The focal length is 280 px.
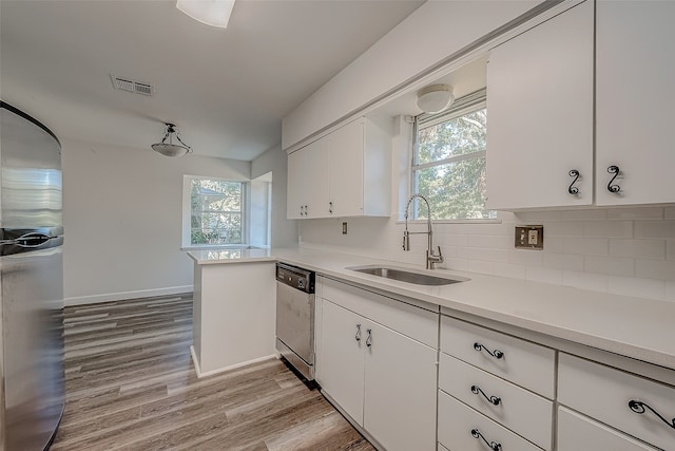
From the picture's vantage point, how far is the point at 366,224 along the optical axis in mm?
2541

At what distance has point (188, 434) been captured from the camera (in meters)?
1.64

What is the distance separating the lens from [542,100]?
1143 mm

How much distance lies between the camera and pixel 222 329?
2.32m

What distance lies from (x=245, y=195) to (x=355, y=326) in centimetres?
441

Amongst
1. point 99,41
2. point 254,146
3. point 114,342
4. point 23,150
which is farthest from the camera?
point 254,146

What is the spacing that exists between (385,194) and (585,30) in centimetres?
141

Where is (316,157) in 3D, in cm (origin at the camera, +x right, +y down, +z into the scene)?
(-20, -65, 273)

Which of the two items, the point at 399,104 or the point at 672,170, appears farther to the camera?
the point at 399,104

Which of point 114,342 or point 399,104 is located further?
point 114,342

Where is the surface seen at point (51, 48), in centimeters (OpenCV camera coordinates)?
(-198, -123, 195)

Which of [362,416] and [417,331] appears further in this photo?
[362,416]

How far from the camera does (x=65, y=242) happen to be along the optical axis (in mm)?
4047

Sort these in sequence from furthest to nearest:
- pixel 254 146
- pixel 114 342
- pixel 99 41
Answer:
pixel 254 146 → pixel 114 342 → pixel 99 41

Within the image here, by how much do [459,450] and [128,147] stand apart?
539 centimetres

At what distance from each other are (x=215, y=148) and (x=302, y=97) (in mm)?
2382

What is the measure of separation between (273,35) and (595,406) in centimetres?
232

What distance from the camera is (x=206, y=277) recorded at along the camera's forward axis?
88.3 inches

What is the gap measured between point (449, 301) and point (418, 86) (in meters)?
1.28

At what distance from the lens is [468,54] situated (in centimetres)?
141

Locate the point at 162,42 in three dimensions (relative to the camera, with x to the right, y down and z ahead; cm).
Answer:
(-117, -123, 190)

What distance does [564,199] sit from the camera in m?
1.09

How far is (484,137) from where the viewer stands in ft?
5.83
